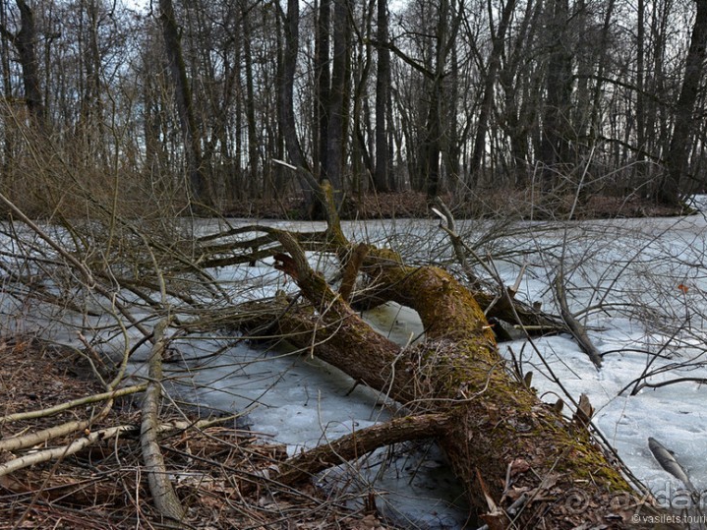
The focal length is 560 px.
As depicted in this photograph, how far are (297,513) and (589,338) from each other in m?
3.16

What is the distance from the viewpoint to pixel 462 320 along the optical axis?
3.71m

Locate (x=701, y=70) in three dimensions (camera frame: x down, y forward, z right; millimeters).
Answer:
(-3646, 10578, 6518)

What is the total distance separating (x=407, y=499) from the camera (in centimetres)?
267

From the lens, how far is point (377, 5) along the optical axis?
16.2 meters

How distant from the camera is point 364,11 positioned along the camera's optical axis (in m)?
13.4

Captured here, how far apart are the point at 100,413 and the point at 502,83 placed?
560 inches

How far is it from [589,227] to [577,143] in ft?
2.89

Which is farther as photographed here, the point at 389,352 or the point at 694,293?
the point at 694,293

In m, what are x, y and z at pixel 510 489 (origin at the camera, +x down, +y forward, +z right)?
(0.87, 2.17, 0.61)

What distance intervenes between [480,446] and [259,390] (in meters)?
1.96

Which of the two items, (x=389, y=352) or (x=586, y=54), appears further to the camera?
(x=586, y=54)

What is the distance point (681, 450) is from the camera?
2.85 meters

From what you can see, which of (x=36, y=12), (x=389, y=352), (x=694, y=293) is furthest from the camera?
(x=36, y=12)

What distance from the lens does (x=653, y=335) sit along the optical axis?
462 centimetres

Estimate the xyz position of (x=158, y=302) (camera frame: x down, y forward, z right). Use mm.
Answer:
(352, 5236, -1831)

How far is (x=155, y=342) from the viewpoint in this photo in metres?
3.56

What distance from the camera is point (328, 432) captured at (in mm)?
3307

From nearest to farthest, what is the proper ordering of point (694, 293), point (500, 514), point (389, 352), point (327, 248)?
1. point (500, 514)
2. point (389, 352)
3. point (694, 293)
4. point (327, 248)

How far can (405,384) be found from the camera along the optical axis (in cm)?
338

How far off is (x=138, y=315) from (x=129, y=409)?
247 cm

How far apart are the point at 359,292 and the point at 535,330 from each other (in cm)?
171

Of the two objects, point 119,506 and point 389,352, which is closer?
point 119,506
